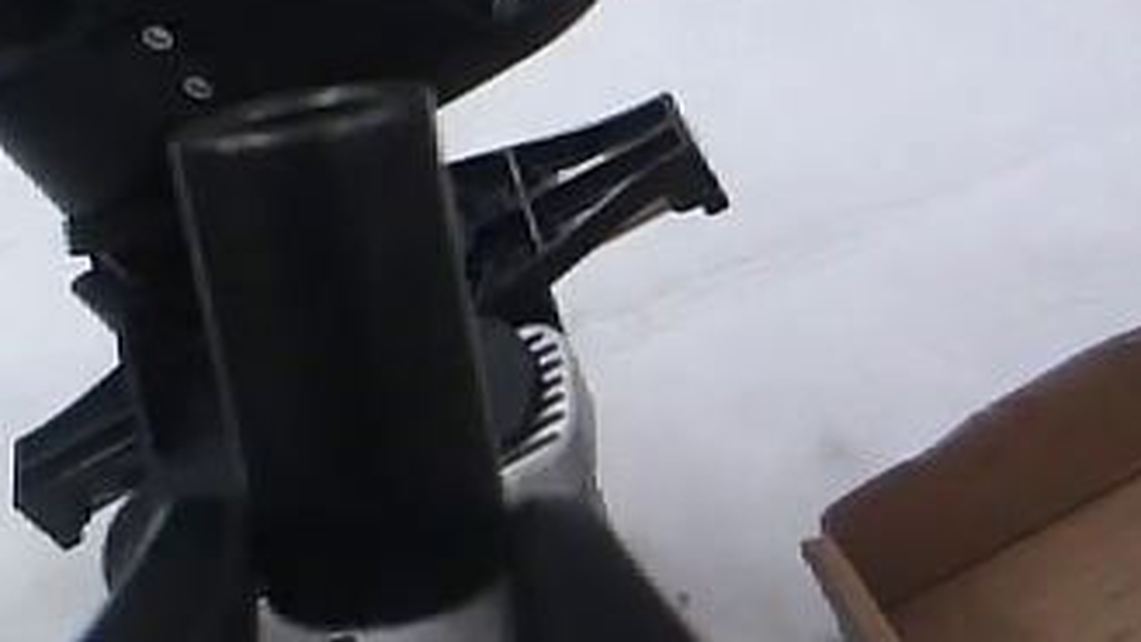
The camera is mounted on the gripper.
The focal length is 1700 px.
- How wide does the black held sleeve at (313, 327) measure? In mm, please.
- 17 mm
- Need to know how long the black held sleeve at (313, 327) is before moving on.
(1) 67 mm
(2) 128 mm
(3) 36 mm
(4) 19 mm
- (3) 36 mm
